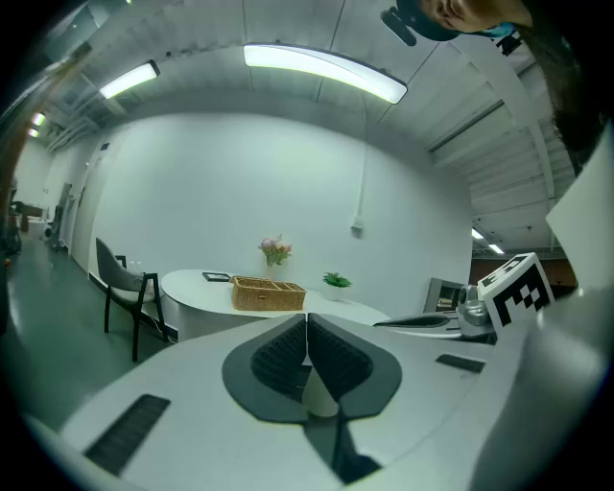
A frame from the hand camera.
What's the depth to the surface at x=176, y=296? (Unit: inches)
16.0 inches.

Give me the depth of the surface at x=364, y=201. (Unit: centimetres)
120.9 centimetres.

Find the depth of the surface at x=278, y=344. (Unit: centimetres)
6.8 centimetres.

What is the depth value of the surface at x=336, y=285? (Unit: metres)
0.919 metres.

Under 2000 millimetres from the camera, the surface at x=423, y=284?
Yes.

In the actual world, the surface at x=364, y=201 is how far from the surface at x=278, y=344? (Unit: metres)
1.327 metres.

